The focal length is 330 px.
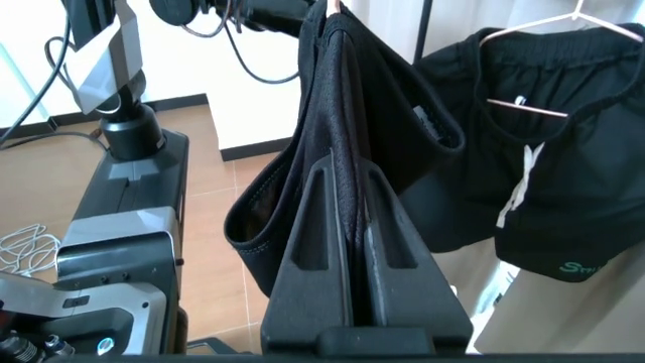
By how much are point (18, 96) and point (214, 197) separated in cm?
164.1

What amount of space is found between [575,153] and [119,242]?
668 mm

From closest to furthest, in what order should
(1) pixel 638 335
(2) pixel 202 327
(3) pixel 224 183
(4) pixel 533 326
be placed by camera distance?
(1) pixel 638 335
(4) pixel 533 326
(2) pixel 202 327
(3) pixel 224 183

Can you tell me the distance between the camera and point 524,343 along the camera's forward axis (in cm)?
92.2

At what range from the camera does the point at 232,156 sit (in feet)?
6.374

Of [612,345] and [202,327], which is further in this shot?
[202,327]

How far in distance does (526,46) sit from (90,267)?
684 mm

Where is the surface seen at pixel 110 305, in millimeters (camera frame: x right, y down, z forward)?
(-245, 146, 378)

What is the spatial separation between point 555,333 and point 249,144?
1.634m

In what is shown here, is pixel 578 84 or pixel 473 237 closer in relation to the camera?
pixel 578 84

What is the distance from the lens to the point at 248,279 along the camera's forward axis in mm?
1336

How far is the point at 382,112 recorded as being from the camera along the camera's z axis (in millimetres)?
155

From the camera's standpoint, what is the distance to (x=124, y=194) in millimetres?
505

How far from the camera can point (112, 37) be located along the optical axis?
1.320ft

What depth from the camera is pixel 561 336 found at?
0.778 m

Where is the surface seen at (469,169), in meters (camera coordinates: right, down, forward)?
(0.259, -0.020, 0.556)

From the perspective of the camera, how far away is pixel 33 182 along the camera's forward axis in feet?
6.283

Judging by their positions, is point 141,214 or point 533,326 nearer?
point 141,214

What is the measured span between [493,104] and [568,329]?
0.602m

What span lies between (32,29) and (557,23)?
8.616 feet

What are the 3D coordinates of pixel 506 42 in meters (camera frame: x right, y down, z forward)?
(0.278, -0.205, 0.475)

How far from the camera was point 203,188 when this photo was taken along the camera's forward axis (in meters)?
1.767

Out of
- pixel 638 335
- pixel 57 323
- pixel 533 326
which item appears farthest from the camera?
pixel 533 326
